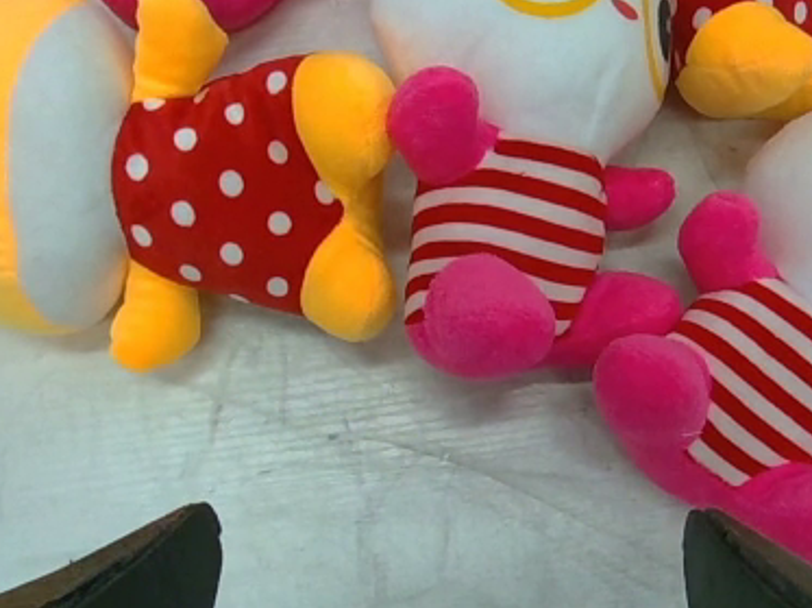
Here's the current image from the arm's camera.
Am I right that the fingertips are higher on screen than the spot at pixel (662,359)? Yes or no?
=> no
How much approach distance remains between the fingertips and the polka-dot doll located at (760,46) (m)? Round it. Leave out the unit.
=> 0.20
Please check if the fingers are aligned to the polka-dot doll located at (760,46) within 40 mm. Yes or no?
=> no
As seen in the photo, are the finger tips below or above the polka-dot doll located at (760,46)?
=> below
